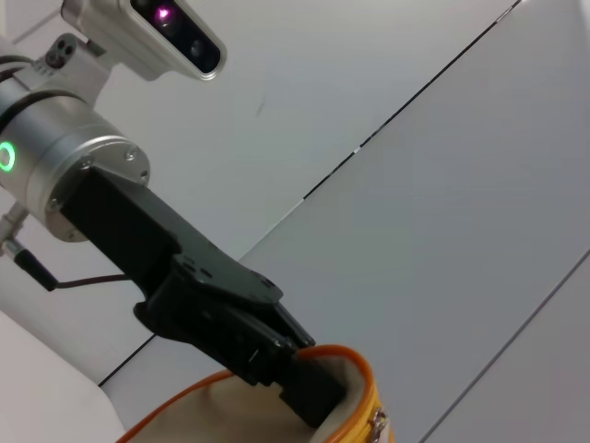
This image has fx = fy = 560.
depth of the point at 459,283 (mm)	688
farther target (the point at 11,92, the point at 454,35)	point at 454,35
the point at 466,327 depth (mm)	647
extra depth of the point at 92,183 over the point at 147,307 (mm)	31
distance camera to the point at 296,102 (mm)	845
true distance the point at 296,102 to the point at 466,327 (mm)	412
